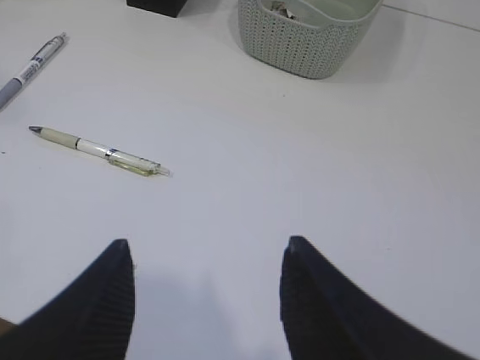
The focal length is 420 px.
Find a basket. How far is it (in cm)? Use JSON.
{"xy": [333, 8], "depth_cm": 58.9}
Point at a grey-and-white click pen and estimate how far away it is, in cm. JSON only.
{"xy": [142, 165], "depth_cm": 39.9}
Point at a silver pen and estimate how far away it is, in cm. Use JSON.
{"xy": [13, 87], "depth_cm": 44.8}
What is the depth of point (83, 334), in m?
0.075
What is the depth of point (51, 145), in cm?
41.5
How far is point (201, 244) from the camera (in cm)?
36.3
